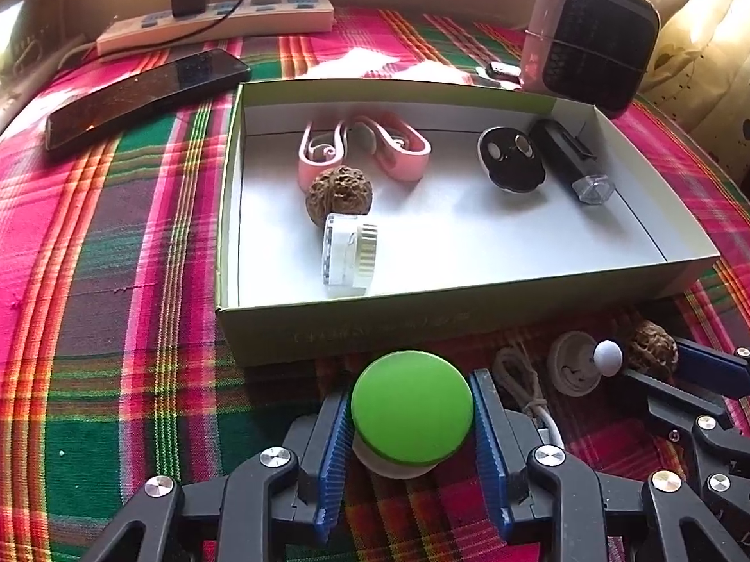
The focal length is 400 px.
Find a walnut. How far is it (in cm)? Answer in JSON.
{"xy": [339, 191], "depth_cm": 15.6}
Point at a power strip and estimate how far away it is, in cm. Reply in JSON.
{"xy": [224, 29], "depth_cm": 30.0}
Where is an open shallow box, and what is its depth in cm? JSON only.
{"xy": [256, 332], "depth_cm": 10.9}
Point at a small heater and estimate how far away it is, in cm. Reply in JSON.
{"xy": [593, 38], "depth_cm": 25.6}
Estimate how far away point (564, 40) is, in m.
0.260
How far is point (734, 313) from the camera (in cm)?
20.0
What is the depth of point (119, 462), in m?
0.096
